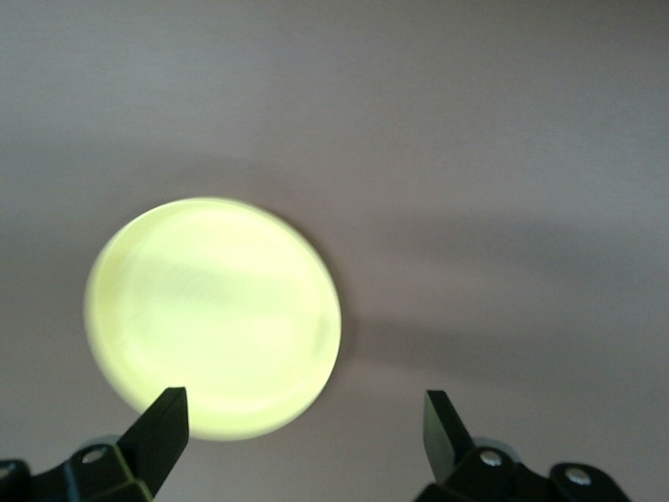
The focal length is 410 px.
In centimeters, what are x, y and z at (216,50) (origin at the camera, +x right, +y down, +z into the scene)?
(-8.0, -13.5, 26.8)

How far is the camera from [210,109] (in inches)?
10.90

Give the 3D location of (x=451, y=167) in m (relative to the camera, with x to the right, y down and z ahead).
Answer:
(0.078, -0.058, 0.278)

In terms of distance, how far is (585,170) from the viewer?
0.900ft

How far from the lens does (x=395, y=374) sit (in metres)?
0.315

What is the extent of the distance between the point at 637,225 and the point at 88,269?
403mm

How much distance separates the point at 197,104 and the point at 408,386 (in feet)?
0.853

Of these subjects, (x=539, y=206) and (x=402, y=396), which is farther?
(x=402, y=396)

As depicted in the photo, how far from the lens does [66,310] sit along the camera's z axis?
0.316 meters

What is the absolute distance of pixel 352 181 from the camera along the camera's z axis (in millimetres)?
283

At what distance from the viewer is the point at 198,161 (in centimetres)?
28.5

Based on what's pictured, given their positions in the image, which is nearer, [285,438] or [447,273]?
[447,273]

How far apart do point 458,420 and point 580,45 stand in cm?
25.7

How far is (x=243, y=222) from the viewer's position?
11.28 inches

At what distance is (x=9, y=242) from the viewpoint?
305mm

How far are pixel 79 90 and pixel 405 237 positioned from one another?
0.818 ft

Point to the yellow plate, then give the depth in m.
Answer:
(214, 315), 0.306 m
